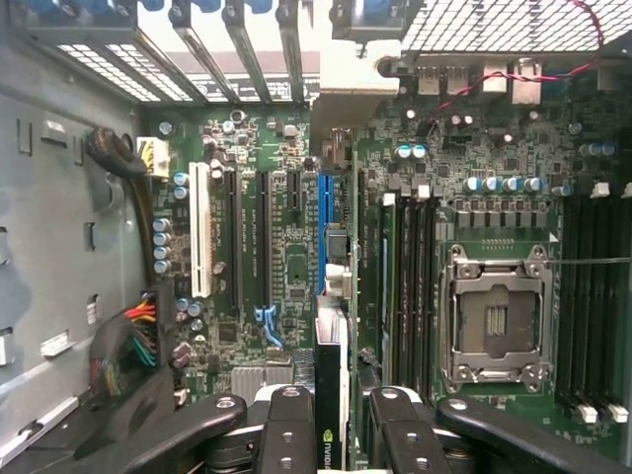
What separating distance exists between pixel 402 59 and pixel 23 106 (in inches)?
7.46

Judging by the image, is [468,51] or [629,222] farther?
[629,222]

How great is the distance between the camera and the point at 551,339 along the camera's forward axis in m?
0.264

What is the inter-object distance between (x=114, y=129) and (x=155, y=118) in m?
0.036

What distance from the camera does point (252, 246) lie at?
0.260 metres

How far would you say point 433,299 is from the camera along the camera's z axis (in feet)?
0.852

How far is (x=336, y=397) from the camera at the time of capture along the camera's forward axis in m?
0.119

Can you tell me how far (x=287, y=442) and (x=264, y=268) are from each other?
0.181 meters

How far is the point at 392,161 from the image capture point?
0.842 ft

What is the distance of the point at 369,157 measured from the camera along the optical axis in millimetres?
257

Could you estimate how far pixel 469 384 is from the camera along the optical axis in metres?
0.267

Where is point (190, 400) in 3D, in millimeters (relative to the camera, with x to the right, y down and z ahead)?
(-86, 110, 267)

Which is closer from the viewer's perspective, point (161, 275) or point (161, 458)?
point (161, 458)

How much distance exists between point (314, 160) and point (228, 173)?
56 millimetres

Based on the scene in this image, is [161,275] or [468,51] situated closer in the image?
[468,51]

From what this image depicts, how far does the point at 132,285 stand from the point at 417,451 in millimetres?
215

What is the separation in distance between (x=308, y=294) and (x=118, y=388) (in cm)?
12.3

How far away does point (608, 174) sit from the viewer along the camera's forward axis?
0.255m

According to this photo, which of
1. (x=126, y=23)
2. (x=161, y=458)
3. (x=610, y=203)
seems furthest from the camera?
(x=610, y=203)

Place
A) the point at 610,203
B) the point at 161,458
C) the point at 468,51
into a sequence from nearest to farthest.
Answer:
the point at 161,458 → the point at 468,51 → the point at 610,203

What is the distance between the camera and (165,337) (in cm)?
24.7

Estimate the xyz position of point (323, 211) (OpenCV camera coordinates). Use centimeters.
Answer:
(0.5, -1.9, 25.2)

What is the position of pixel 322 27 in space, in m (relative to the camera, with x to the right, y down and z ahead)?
(0.003, -0.084, 0.151)
